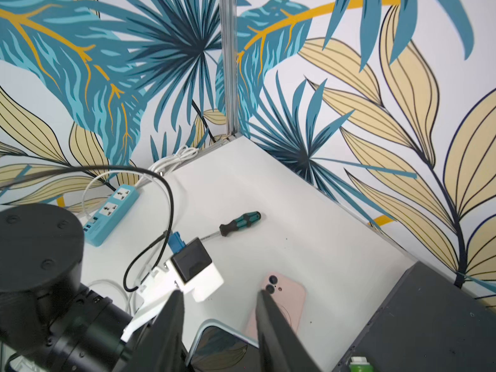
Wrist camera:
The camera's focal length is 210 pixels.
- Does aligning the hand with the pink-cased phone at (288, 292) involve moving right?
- Yes
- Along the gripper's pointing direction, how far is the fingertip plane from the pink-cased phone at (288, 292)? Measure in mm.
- Approximately 207 mm
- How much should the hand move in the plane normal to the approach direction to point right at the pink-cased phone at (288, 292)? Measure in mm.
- Right: 127 mm, down: 265 mm
